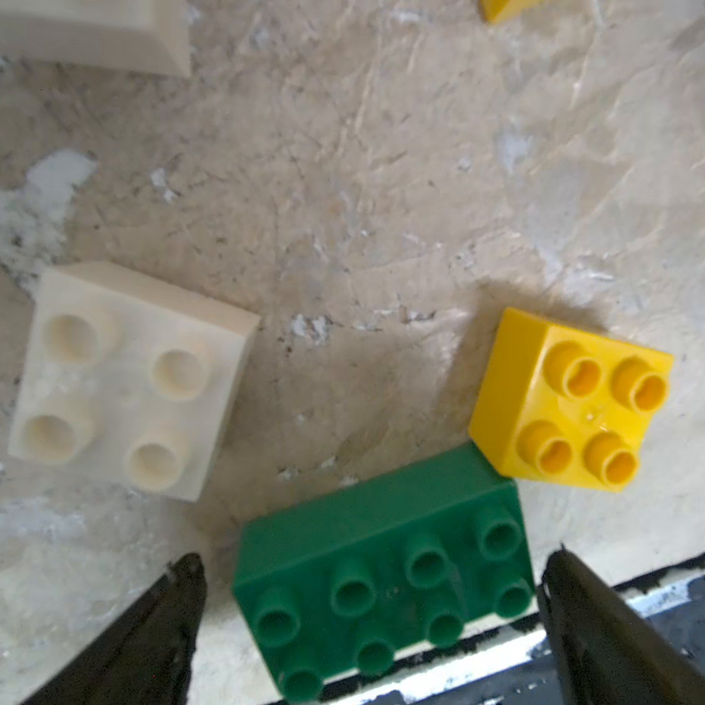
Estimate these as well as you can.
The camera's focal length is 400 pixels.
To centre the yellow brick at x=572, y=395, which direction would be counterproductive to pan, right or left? left
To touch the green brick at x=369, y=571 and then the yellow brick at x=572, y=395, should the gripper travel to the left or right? right
